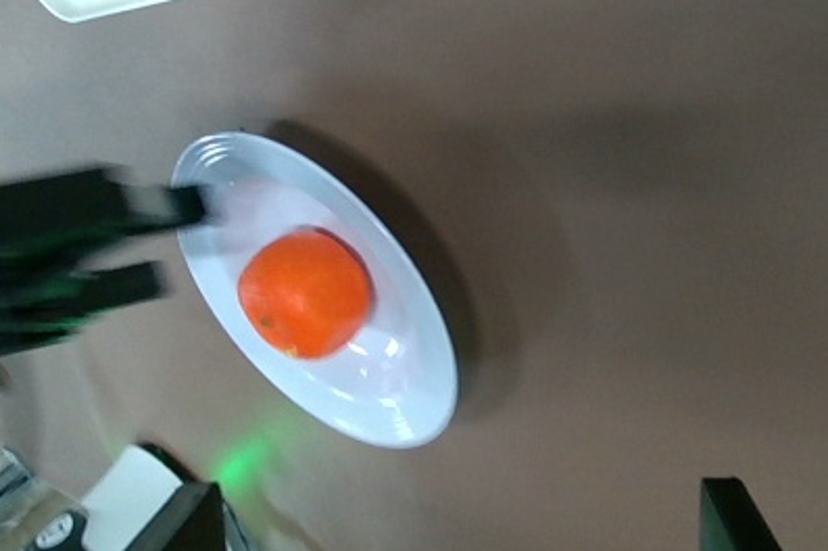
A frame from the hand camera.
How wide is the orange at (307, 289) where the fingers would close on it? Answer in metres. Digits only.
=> 0.069
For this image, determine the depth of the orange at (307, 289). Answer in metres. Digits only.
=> 0.441
